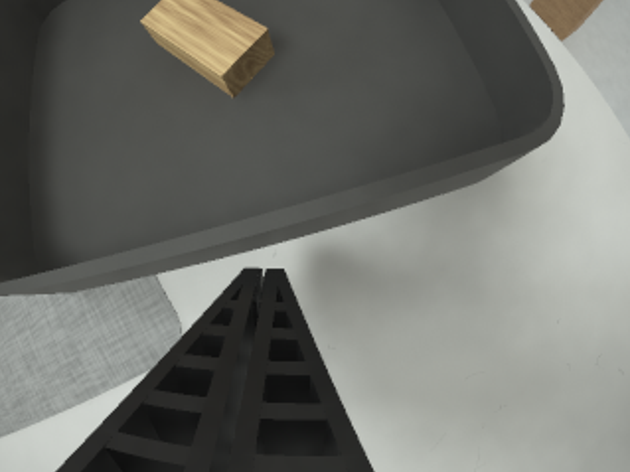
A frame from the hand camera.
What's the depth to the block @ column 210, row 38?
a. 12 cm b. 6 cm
a.
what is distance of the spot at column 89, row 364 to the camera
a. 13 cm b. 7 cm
a.
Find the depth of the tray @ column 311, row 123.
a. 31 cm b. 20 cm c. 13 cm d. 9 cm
c.
